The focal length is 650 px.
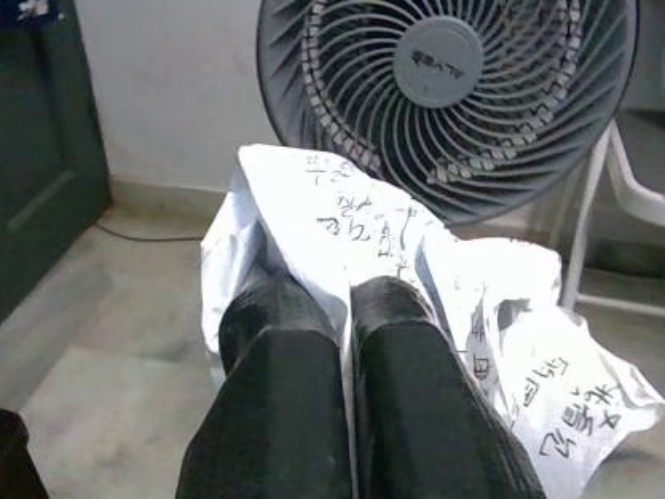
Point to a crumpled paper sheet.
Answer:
(412, 276)

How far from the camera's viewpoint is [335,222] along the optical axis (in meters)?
0.10

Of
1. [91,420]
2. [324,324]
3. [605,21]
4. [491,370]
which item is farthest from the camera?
[91,420]

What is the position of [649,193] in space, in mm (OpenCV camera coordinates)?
(408, -71, 874)

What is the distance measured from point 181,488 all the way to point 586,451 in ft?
0.24

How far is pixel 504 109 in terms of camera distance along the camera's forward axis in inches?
18.34

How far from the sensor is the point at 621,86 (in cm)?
45.4

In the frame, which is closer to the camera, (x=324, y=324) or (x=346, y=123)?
(x=324, y=324)

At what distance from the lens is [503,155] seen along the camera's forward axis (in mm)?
485

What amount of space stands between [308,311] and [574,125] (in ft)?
1.41

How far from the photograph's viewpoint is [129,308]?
1230mm

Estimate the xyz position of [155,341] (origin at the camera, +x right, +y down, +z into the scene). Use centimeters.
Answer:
(-32.3, 16.9, 115.9)

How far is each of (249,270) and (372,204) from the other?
2.4 centimetres

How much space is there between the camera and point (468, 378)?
72mm

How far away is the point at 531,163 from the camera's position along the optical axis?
487mm

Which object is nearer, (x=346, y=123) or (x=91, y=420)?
(x=346, y=123)

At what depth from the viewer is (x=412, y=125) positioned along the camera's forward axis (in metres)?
0.48

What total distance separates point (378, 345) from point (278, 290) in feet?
0.06
